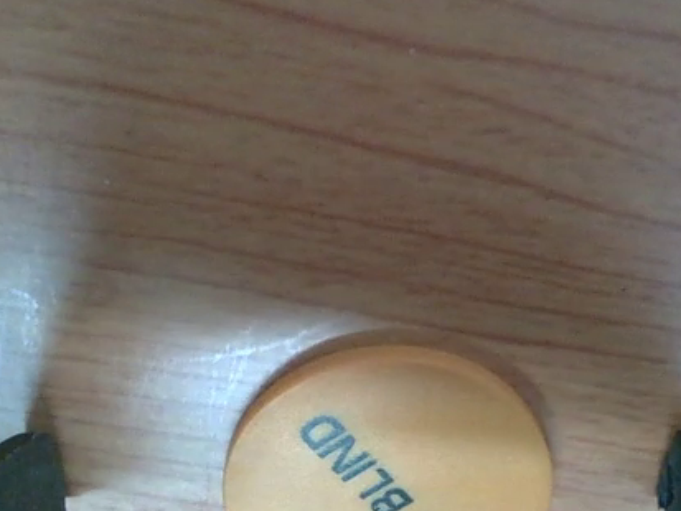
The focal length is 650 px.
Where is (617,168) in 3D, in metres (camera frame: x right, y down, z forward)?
(0.034, -0.011, 0.079)

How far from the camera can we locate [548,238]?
0.083 meters

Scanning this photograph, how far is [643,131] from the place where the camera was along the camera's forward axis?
77 millimetres

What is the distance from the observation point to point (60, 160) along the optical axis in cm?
7.9

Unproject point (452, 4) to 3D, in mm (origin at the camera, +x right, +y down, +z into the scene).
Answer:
(13, -28, 72)

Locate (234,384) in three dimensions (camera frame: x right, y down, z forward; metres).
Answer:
(-0.015, 0.018, 0.092)

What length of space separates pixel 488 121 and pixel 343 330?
1.32 inches

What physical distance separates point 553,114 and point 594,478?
0.057 m

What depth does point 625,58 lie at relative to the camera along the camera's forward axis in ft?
0.241

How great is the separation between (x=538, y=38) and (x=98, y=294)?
0.210 feet

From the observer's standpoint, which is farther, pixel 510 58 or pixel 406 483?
pixel 406 483

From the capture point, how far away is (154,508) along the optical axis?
10.1 centimetres

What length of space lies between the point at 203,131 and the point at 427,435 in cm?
5.1

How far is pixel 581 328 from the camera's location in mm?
88

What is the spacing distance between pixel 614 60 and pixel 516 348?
40mm

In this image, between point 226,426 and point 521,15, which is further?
point 226,426

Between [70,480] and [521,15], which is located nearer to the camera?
[521,15]

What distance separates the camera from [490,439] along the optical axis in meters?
0.092

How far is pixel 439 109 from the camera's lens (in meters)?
0.076

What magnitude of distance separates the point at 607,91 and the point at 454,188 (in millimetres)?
21

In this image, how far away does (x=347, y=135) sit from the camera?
7.8 cm
